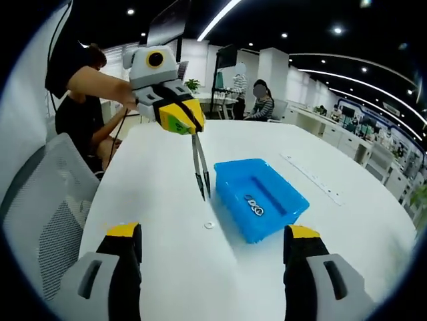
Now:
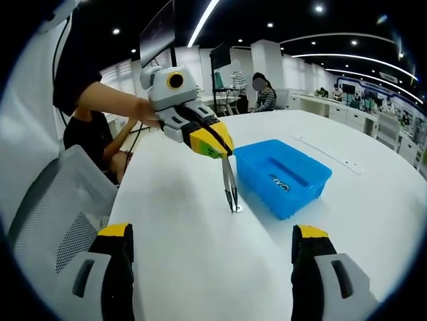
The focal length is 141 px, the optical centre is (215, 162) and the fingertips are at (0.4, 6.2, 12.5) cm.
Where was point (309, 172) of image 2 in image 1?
[287, 199]
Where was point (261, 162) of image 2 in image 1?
[241, 180]
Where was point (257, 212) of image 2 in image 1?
[227, 231]
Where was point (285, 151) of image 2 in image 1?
[267, 173]
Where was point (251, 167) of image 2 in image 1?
[228, 185]
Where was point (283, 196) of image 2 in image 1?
[254, 220]
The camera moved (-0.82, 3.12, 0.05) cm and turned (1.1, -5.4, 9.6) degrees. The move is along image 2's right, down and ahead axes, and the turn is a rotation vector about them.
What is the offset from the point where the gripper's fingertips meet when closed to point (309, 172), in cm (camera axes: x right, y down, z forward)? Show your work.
In image 1: (287, 199)
Lens distortion: too large to triangulate
Depth ≈ 22.5 cm
Right of the camera ≈ 18.1 cm
Down from the camera ≈ 1.8 cm
From the fingertips = (right, down, depth) - fingertips = (18.1, 1.8, 22.5) - (0.4, 6.2, 12.5) = (17.7, -4.4, 10.0) cm
Would closing now pinch that exact spot? no
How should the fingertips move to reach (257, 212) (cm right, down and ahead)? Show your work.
In image 1: (227, 231)
Lens distortion: too large to triangulate
Depth ≈ 20.3 cm
Right of the camera ≈ 6.6 cm
Down from the camera ≈ 7.7 cm
From the fingertips = (right, down, depth) - fingertips = (6.6, 7.7, 20.3) - (0.4, 6.2, 12.5) = (6.2, 1.5, 7.8) cm
Would closing now pinch that exact spot? no
